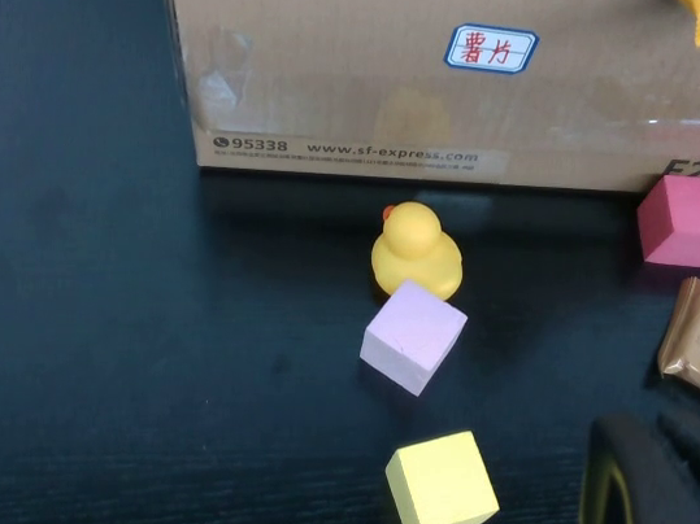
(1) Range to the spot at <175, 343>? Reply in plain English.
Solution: The distance from the camera to the spot at <175, 343> is 0.403 m.
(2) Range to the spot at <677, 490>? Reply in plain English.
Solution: The distance from the camera to the spot at <677, 490> is 0.090 m.
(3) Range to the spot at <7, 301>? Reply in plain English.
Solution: The distance from the camera to the spot at <7, 301> is 0.407 m.
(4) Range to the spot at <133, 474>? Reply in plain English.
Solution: The distance from the camera to the spot at <133, 474> is 0.367 m.
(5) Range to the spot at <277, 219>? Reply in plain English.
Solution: The distance from the camera to the spot at <277, 219> is 0.448 m.
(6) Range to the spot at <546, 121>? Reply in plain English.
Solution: The distance from the camera to the spot at <546, 121> is 0.414 m.
